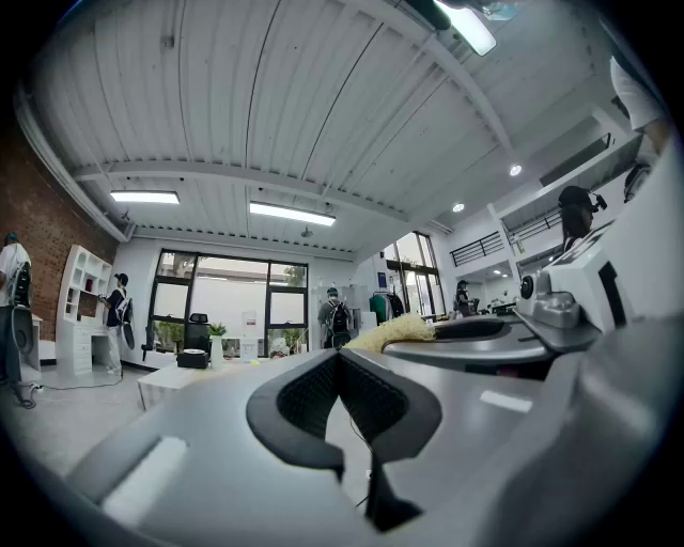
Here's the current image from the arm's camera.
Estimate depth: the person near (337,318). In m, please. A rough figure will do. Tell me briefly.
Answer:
Approximately 2.7 meters.
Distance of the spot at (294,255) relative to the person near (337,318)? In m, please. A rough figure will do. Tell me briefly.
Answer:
Looks like 2.0 meters.
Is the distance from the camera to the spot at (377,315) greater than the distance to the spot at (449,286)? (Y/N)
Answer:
N
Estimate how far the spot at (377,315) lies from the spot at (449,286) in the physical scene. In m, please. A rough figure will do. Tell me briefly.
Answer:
Best guess: 5.2 meters.
